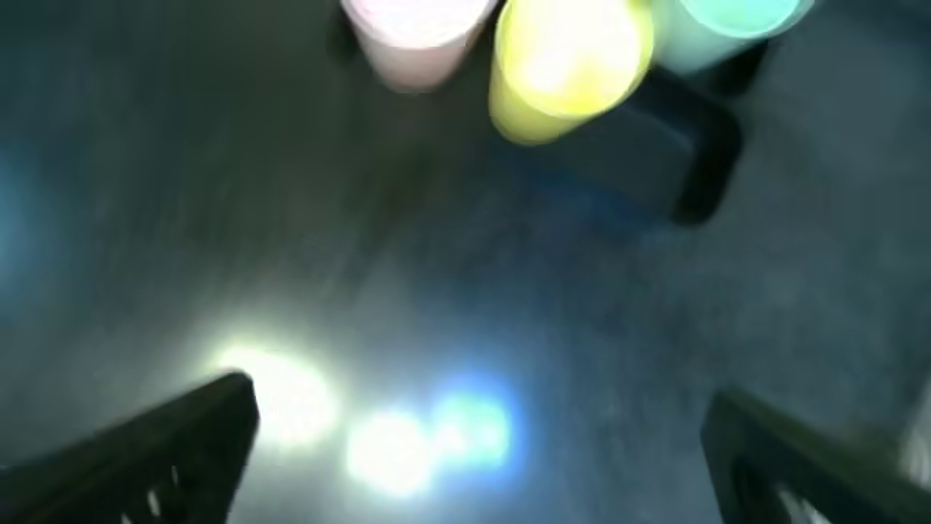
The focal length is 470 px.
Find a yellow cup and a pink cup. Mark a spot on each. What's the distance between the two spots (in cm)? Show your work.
Yellow cup: pixel (573, 45), depth ≈ 23.5 cm
Pink cup: pixel (415, 34), depth ≈ 22.9 cm
Offset across the image ≈ 7.9 cm
Depth offset = 23.5 - 22.9 = 0.6 cm
Total distance = sqrt(offset across the image^2 + depth offset^2) = sqrt(7.9^2 + 0.6^2) = 7.9 cm
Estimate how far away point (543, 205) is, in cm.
32.5
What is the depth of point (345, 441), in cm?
30.0
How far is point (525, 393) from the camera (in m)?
0.316
